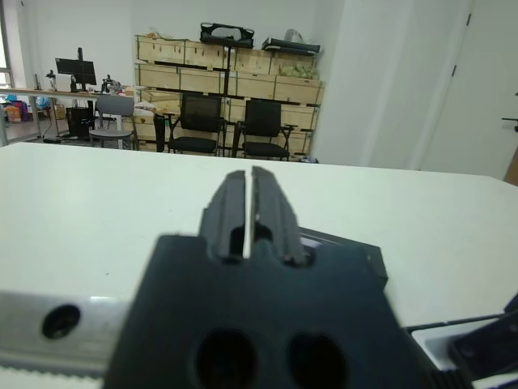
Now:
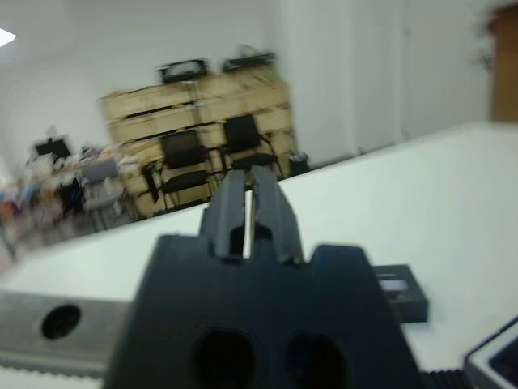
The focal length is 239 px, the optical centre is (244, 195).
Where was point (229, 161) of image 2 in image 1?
[242, 141]
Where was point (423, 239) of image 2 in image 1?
[402, 240]
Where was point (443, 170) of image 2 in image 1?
[442, 196]
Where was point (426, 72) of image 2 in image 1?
[459, 117]
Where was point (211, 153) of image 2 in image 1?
[228, 127]
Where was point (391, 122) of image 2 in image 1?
[408, 155]
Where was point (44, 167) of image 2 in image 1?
[61, 85]
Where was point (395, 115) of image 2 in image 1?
[415, 149]
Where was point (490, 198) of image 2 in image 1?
[479, 229]
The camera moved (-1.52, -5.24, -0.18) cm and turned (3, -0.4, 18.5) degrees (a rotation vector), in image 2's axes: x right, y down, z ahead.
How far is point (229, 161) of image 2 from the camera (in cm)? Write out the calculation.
Same point in image 1: (242, 141)
Lens distortion: small
With the camera's turn undone = (242, 141) rotated by (-3, 0.4, -18.5) degrees = (229, 157)
Parallax in y = 157 − 161 = -4 px, too small to triangulate
Depth by eye ≈ 269.7 cm
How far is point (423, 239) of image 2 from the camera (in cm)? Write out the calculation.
Same point in image 1: (402, 240)
Lens distortion: small
With the camera's turn undone = (402, 240) rotated by (-3, 0.4, -18.5) degrees = (413, 200)
Parallax in y = 200 − 239 = -39 px
Pixels from centre = 200 − 195 = 5 px
Depth = (focal length × move down − pixels from centre × move ahead) / parallax = (239 × (-5.24) − 5 × (-0.18)) / (-39) = (-1252.36 − (-0.9)) / (-39) = -1251.46 / (-39) = 32.1 cm
